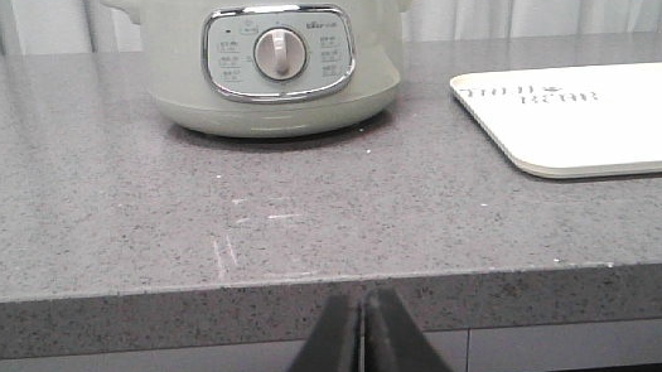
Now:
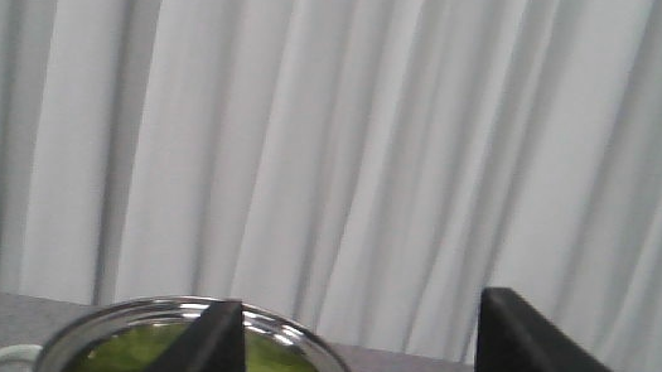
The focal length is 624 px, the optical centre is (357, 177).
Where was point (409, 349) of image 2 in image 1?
[454, 37]
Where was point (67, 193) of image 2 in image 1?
out of view
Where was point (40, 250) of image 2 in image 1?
[118, 12]
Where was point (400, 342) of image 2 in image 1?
[445, 33]
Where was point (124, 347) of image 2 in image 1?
out of view
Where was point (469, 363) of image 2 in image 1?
[511, 36]
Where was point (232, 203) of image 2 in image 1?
out of view
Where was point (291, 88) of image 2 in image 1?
out of view
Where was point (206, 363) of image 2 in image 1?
on the gripper
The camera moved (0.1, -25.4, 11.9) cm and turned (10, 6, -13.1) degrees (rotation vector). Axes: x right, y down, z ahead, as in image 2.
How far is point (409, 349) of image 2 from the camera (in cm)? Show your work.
Same point in image 1: (454, 37)
Lens distortion: small
Without the rotation = (454, 37) rotated by (-10, -6, 13.1) degrees = (403, 166)
Parallax in y = 166 - 349 = -183 px
Pixels from centre = 166 - 177 = -11 px
Depth = (focal length × move down - pixels from centre × move ahead) / parallax = (624 × (-25.4) - (-11) × 11.9) / (-183) = (-15849.6 - (-130.9)) / (-183) = -15718.7 / (-183) = 85.9 cm
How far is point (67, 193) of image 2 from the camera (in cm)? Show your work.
Same point in image 1: out of view, so can't triangulate
Depth ≈ 76.0 cm
